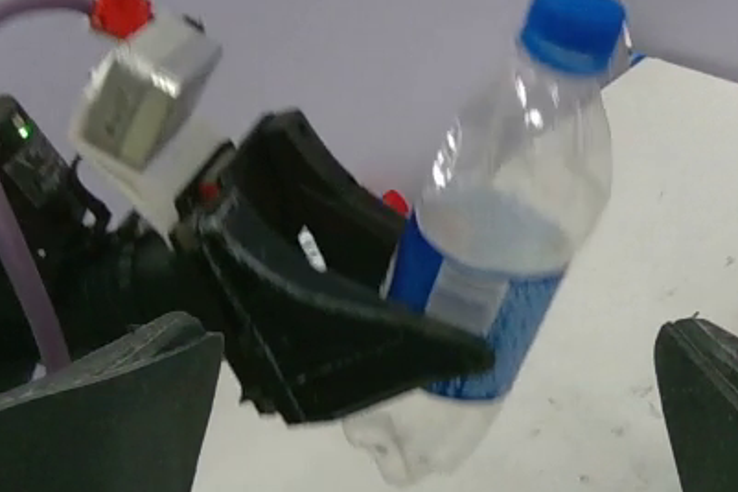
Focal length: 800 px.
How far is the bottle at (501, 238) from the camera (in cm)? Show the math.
Physical size ≈ 5.7 cm
Opposite edges: (419, 197), (564, 270)
Apparent size = √((564 − 419)² + (270 − 197)²) = 162 px
Distance from the camera = focal length × physical size ÷ apparent size = 800 × 5.7 ÷ 162 = 28.1 cm
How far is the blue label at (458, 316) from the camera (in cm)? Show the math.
Physical size ≈ 5.9 cm
Opposite edges: (387, 291), (531, 343)
Apparent size = √((531 − 387)² + (343 − 291)²) = 153 px
Distance from the camera = focal length × physical size ÷ apparent size = 800 × 5.9 ÷ 153 = 30.8 cm
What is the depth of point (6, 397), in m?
0.099
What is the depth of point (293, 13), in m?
0.742
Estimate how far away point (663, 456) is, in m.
0.574
